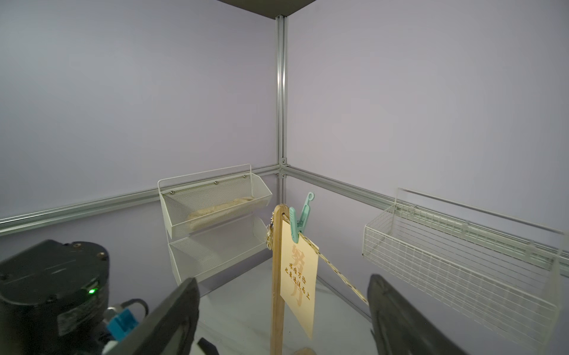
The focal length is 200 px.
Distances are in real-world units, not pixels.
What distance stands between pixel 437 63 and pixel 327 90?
30.2cm

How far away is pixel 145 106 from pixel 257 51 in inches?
16.54

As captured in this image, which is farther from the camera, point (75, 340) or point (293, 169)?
point (293, 169)

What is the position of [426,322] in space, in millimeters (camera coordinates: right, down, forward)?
(48, 46, 66)

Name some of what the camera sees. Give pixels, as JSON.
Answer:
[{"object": "teal plastic clothespin", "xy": [300, 223]}, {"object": "twisted speckled string", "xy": [335, 270]}]

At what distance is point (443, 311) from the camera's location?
0.506 meters

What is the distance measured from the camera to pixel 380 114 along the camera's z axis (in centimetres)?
54.4

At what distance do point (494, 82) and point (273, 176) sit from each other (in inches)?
27.72

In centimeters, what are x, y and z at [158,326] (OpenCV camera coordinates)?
(-4.1, 4.8, 6.7)

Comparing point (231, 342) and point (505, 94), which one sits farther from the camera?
point (231, 342)

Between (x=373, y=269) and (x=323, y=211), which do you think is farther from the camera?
(x=323, y=211)

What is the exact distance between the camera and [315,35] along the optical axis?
0.665 m

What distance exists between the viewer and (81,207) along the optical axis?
1.657 ft

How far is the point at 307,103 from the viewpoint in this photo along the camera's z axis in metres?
0.743

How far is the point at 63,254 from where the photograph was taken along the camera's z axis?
169 mm

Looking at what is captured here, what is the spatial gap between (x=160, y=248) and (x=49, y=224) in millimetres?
265

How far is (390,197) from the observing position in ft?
1.834

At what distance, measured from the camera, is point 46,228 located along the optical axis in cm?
48.1
